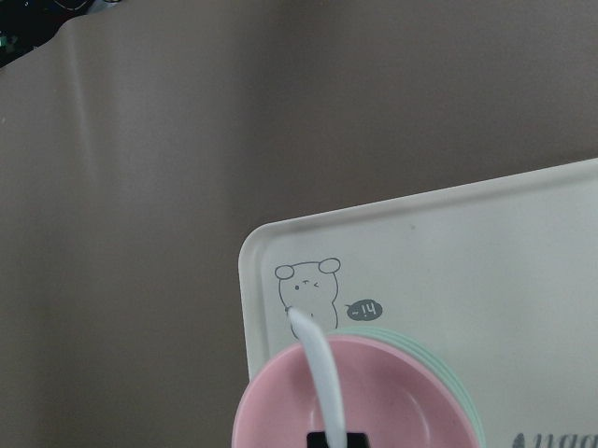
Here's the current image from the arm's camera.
Prompt: Tell me how far into the scene the point at (300, 425) sits, measured from the camera. Answer in a sentence.
Response: The point at (300, 425) appears at a camera distance of 282 mm.

Prompt: How far into the scene is the point at (165, 223), counting from the camera? Answer in a sentence.
Response: The distance between the lens and the point at (165, 223) is 431 mm.

Prompt: How far away does the point at (69, 262) sit from the point where this was shot? Answer in a sentence.
Response: The point at (69, 262) is at a depth of 488 mm.

Prompt: What's the depth to the point at (285, 285)? Answer in a sentence.
Response: The range from the camera to the point at (285, 285) is 366 mm.

